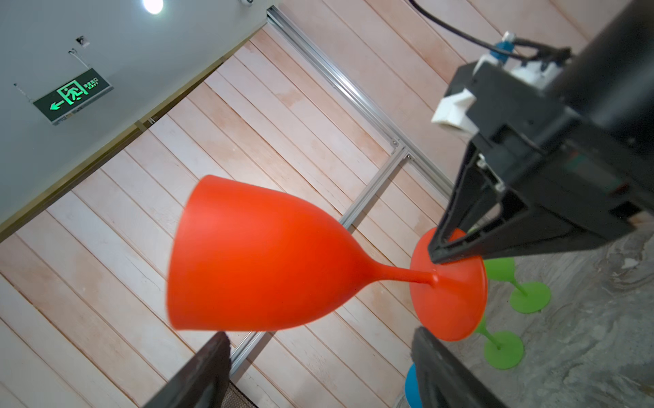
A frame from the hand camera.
Determine whether the surface at x=76, y=117 is located at a distance greater than 80 centimetres from the camera. Yes
Determine whether the surface at x=285, y=272 is located at a distance greater than 20 centimetres from the camera. No
Determine whether the surface at x=285, y=93 is located at a distance greater than 200 centimetres from the camera. No
Determine whether the surface at x=234, y=347 is located at a distance greater than 30 centimetres from the camera. Yes
Determine whether the surface at x=119, y=190 is located at a distance greater than 120 centimetres from the camera. No
Determine whether the surface at x=526, y=122 is located at a distance greater than 5 centimetres from the camera. Yes
I'd like the distance from the camera to the surface at x=157, y=316. Round it. 55 centimetres
